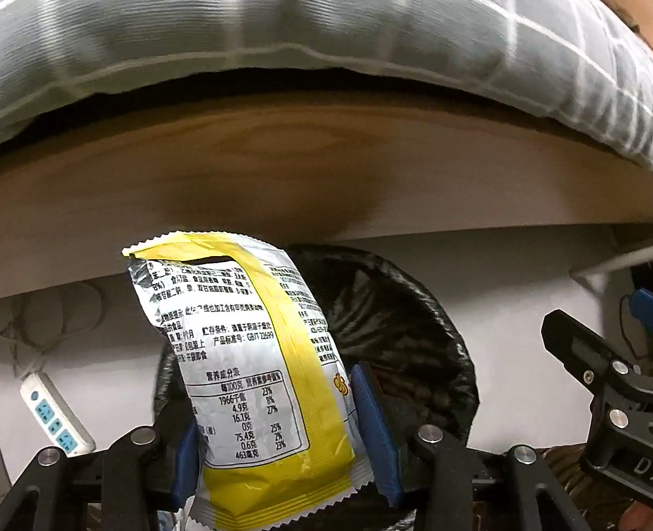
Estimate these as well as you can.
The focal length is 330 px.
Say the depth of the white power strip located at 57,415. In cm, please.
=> 35.8 centimeters
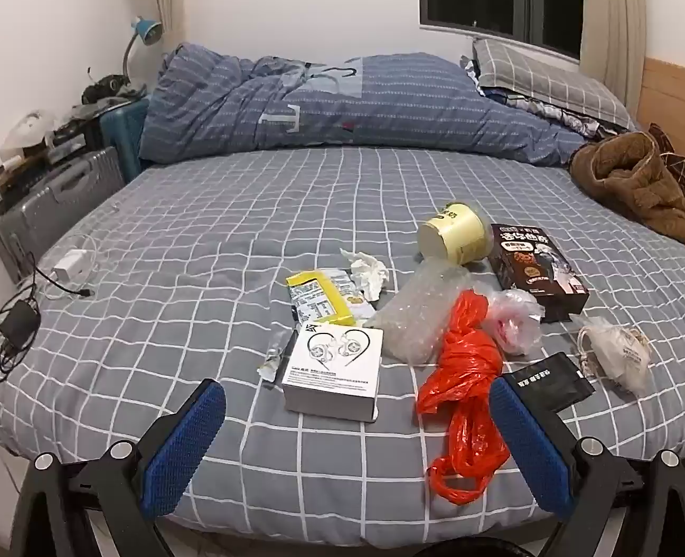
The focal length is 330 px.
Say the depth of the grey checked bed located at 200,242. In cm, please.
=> 48.5 centimeters
